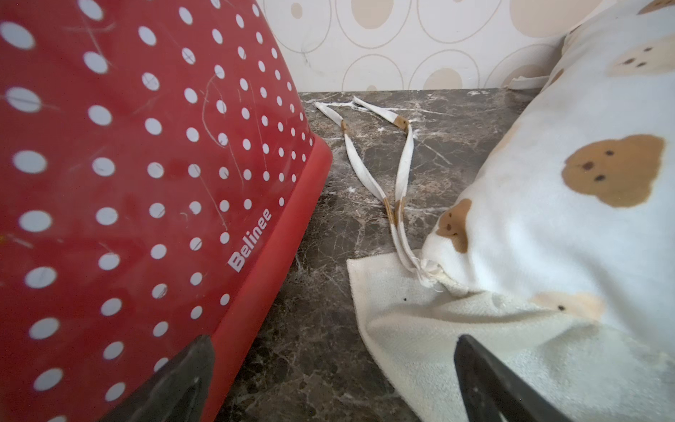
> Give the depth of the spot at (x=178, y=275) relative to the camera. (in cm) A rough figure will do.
11 centimeters
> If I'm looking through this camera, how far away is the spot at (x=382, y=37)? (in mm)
355 millimeters
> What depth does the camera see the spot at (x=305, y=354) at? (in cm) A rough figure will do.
16 centimeters
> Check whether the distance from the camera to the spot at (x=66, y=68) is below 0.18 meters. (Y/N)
Y
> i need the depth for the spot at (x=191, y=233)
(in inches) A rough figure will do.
5 inches
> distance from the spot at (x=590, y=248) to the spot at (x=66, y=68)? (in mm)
221 millimeters
